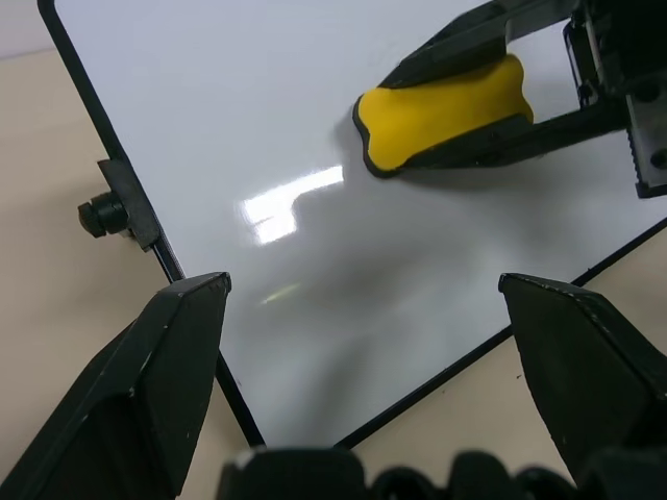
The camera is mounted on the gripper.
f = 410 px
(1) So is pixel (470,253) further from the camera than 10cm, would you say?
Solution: Yes
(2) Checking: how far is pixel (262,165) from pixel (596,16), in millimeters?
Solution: It comes to 123mm.
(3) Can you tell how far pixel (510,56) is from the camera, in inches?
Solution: I'd estimate 6.1in.
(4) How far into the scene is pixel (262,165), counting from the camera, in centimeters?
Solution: Its depth is about 15.7cm.
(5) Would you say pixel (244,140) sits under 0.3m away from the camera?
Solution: Yes
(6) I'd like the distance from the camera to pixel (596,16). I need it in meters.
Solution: The depth is 0.132m.
